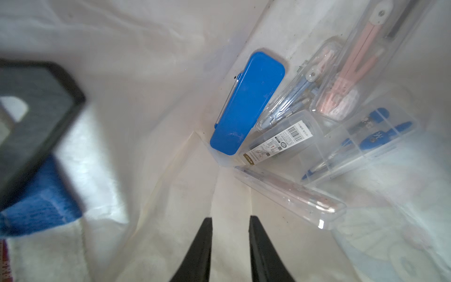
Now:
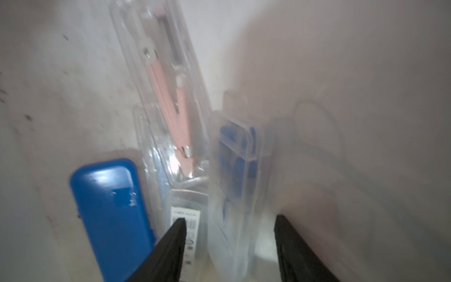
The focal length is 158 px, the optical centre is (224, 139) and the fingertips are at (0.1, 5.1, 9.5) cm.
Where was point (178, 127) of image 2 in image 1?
[346, 80]
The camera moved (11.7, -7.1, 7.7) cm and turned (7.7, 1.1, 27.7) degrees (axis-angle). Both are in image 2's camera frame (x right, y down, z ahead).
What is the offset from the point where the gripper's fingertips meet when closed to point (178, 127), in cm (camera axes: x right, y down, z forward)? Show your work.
Same point in image 1: (346, 80)
Lens distortion: small
Without the rotation = (346, 80) rotated by (-7.7, -1.1, -27.7) degrees = (301, 58)
Shift in x = 301 − 178 = 123 px
Pixels from centre = 301 − 224 = 77 px
Depth = (focal length × move right − pixels from centre × move ahead) ÷ shift = (158 × 11.7 − 77 × 7.7) ÷ 123 = (1848.6 − 592.9) ÷ 123 = 1255.7 ÷ 123 = 10.2 cm
Right of the camera = (x − centre x) × depth ÷ focal length = (178 − 224) × 10.2 ÷ 158 = -3.0 cm
Down from the camera = (y − centre y) × depth ÷ focal length = (127 − 139) × 10.2 ÷ 158 = -0.8 cm
Offset = (right, down, depth) − fingertips = (-3.0, -0.8, 10.2) − (0.1, 5.1, 9.5) = (-3.1, -5.9, 0.7) cm
Would the fingertips close on that exact spot? no
